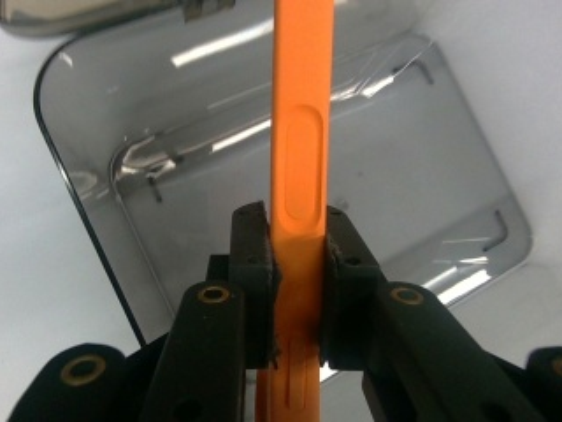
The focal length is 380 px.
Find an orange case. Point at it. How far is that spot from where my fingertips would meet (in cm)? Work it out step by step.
Where the fingertips would meet: at (285, 236), depth ≈ 11.4 cm
Orange case: at (299, 148), depth ≈ 8.5 cm
Forward = object depth − fingertip depth = 8.5 − 11.4 = -2.9 cm
Right of the fingertips ≈ 0.1 cm
Down from the fingertips ≈ -2.1 cm
Total distance = √(forward² + right² + down²) = √((-2.9)² + 0.1² + (-2.1)²) = 3.6 cm
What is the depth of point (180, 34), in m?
0.220
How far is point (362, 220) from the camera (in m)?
0.226
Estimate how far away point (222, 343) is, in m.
0.060
